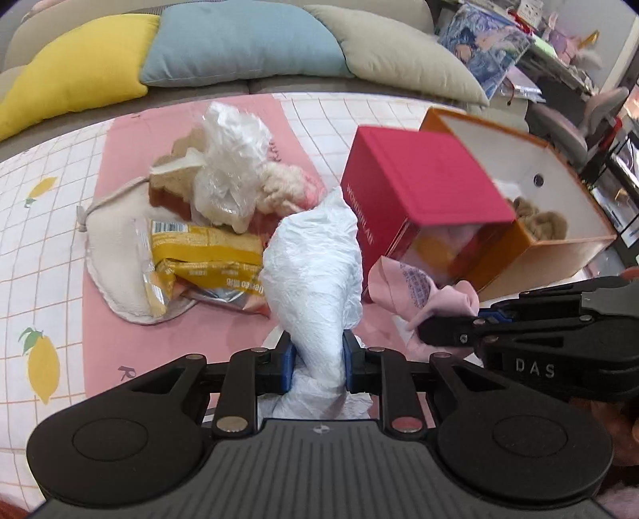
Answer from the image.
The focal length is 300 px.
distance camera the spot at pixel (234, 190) 23.2 cm
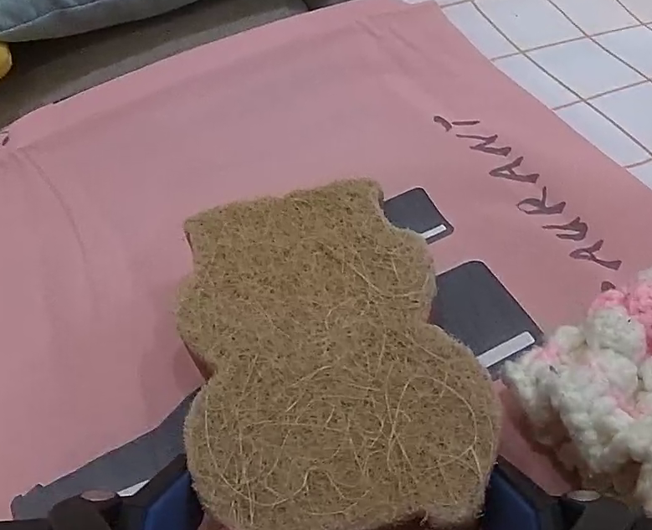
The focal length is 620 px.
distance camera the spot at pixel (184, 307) 16.5 cm
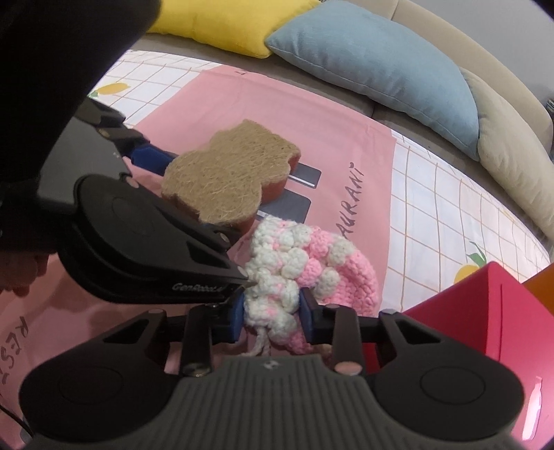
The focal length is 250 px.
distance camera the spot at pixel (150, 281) 7.7 cm
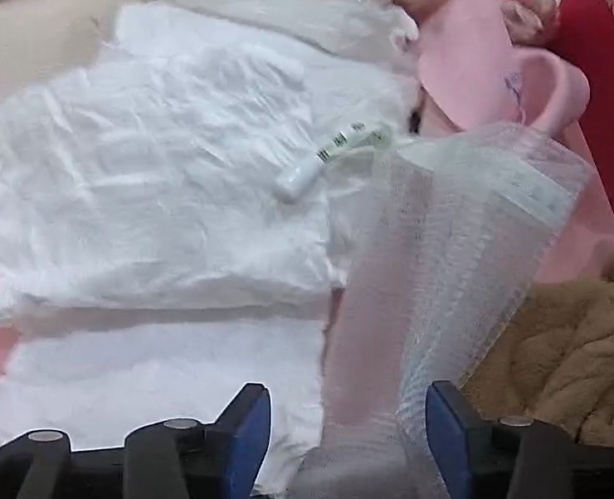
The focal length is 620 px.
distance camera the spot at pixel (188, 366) 19.9 cm
